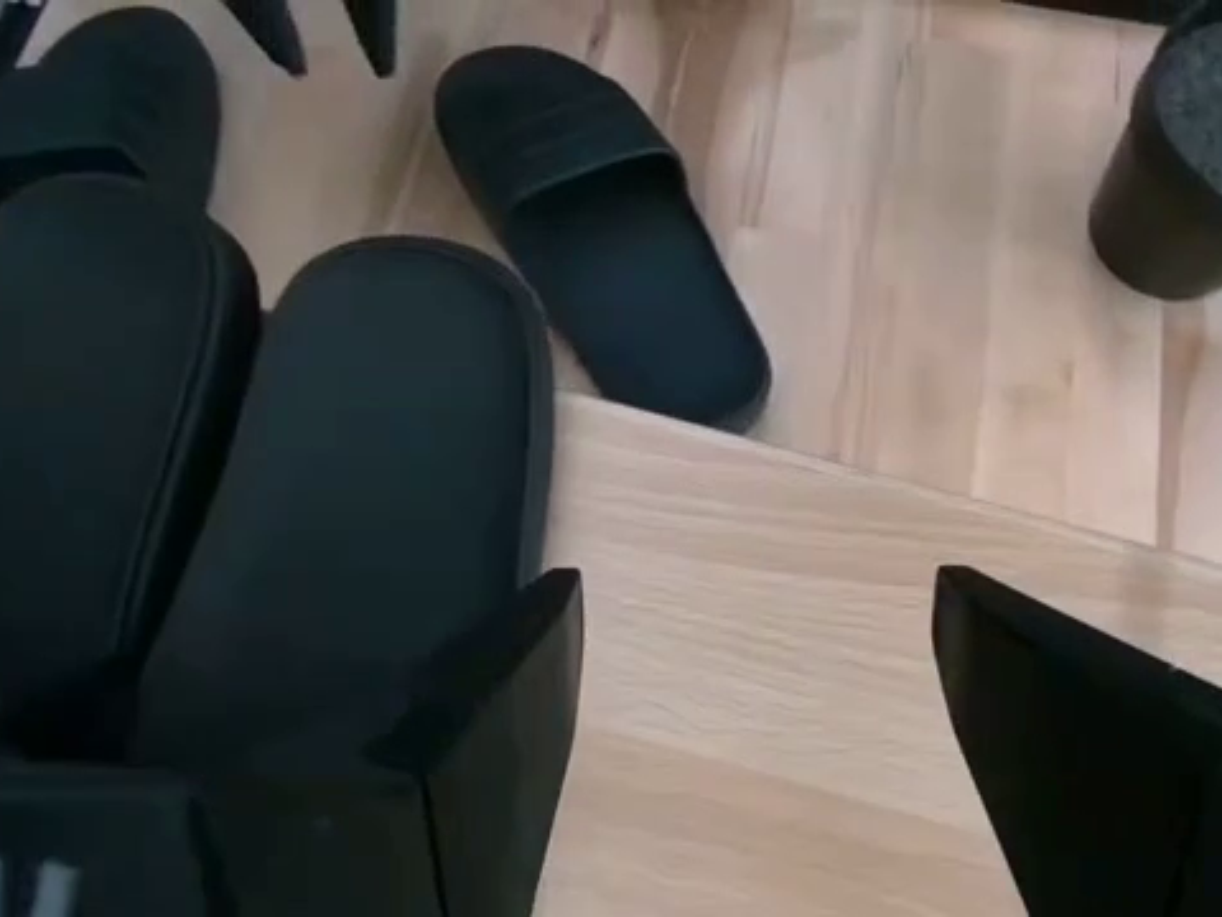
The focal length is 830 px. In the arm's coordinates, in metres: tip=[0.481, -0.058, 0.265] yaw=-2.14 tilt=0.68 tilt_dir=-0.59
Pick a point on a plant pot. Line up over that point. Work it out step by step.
Plant pot: at (1179, 240)
Spot straight below the gripper: (722, 671)
Error right in the image ≈ 0.211 m
Error up in the image ≈ 0.192 m
Image right, in the arm's axes = (cos(yaw), sin(yaw)) = (cos(-2.14), sin(-2.14)) = (-0.539, -0.842)
Image up, in the arm's axes = (-sin(yaw), cos(yaw)) = (0.842, -0.539)
Move = error right × image right + error up × image up = 0.211 × (-0.539, -0.842) + 0.192 × (0.842, -0.539) = (0.048, -0.281) m
Target = tip + move = (0.481, -0.058) + (0.048, -0.281) = (0.529, -0.339) m
Length of the move = √(0.048² + (-0.281)²) = 0.285 m
Lined up before the move (within 0.02 m)? 0.285 ≥ 0.02, so no
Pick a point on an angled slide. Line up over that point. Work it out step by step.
Angled slide: at (563, 156)
Spot straight below the gripper: (722, 671)
Error right in the image ≈ -0.064 m
Error up in the image ≈ 0.231 m
Image right, in the arm's axes = (cos(yaw), sin(yaw)) = (cos(-2.14), sin(-2.14)) = (-0.539, -0.842)
Image up, in the arm's axes = (-sin(yaw), cos(yaw)) = (0.842, -0.539)
Move = error right × image right + error up × image up = -0.064 × (-0.539, -0.842) + 0.231 × (0.842, -0.539) = (0.229, -0.071) m
Target = tip + move = (0.481, -0.058) + (0.229, -0.071) = (0.710, -0.129) m
Length of the move = √(0.229² + (-0.071)²) = 0.240 m
Lined up before the move (within 0.02 m)? 0.240 ≥ 0.02, so no
